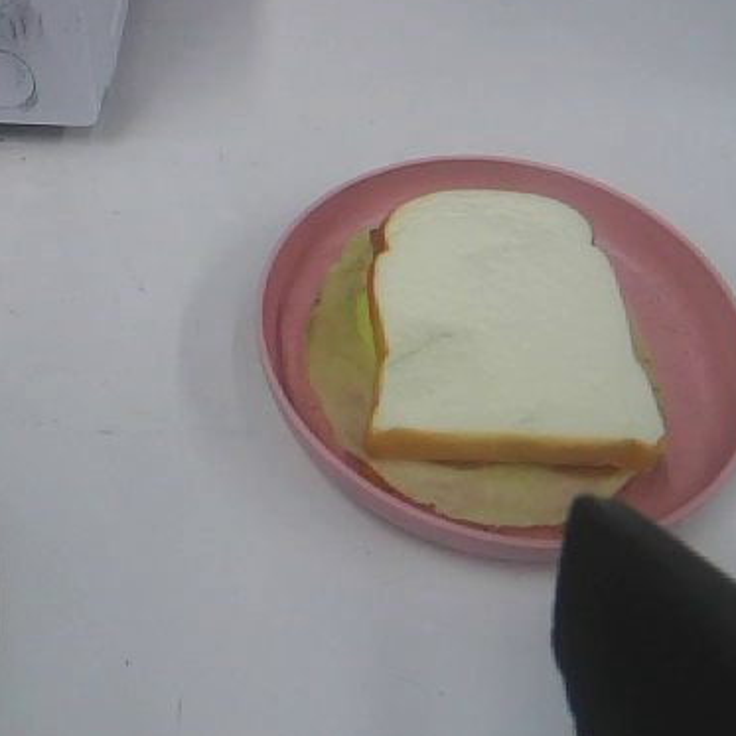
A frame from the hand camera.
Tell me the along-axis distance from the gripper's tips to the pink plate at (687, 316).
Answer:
0.316 meters
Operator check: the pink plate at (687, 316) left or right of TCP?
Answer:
right
